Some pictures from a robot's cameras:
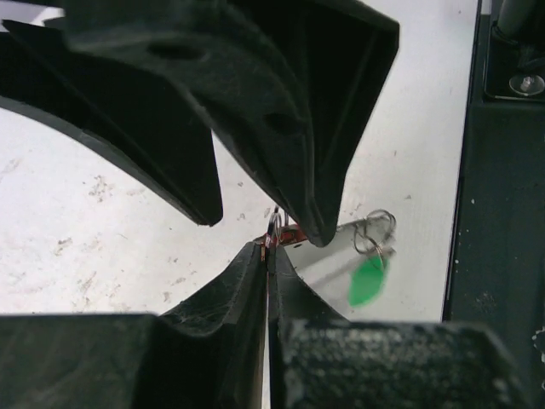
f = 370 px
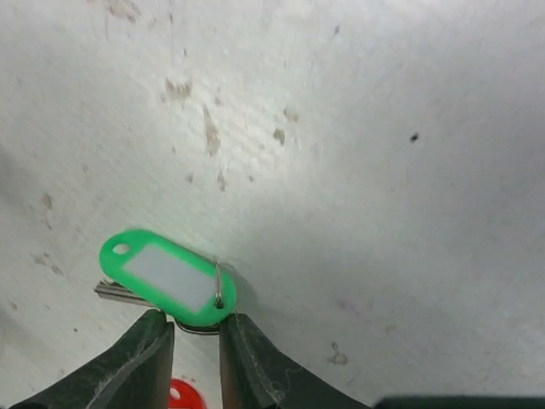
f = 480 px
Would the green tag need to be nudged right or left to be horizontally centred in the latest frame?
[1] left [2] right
2

